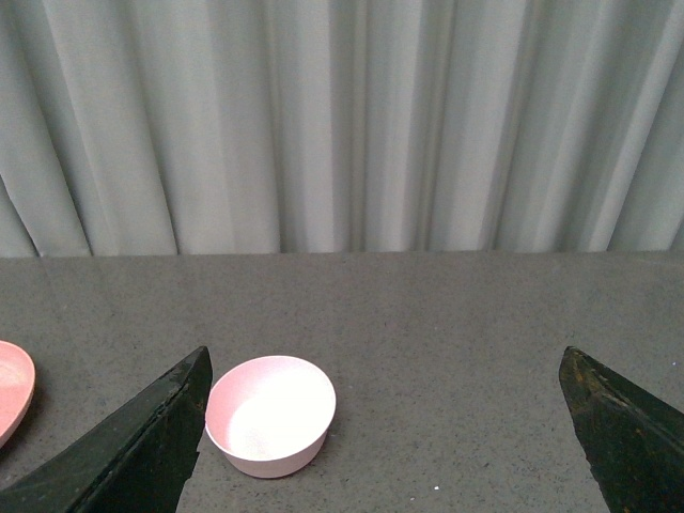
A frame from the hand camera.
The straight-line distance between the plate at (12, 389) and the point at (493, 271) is 65.2 cm.
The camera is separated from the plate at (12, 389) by 45.3 cm.
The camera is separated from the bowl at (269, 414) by 43.8 cm.
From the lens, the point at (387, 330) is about 55.5 cm away.
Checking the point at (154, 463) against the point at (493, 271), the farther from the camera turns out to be the point at (493, 271).
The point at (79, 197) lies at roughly 66.4 cm from the camera.
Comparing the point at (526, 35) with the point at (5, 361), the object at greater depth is the point at (526, 35).
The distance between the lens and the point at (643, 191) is 72.3 cm.
